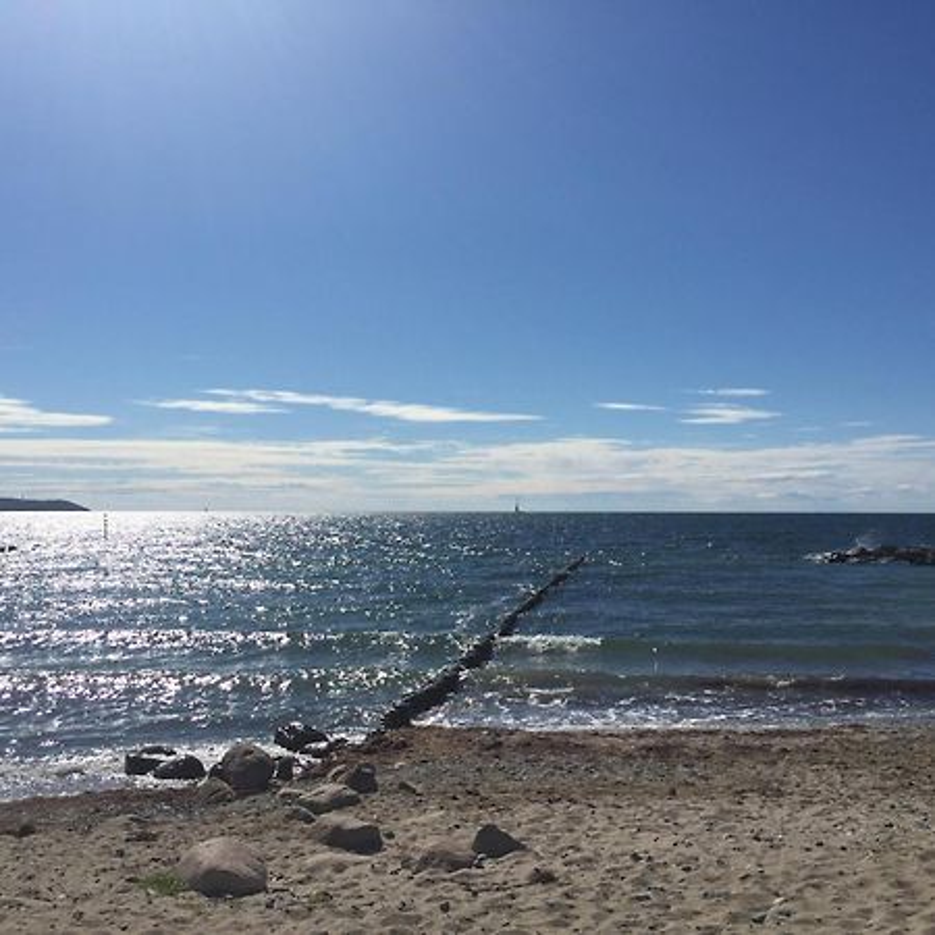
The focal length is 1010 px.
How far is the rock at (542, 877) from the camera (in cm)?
1028.1
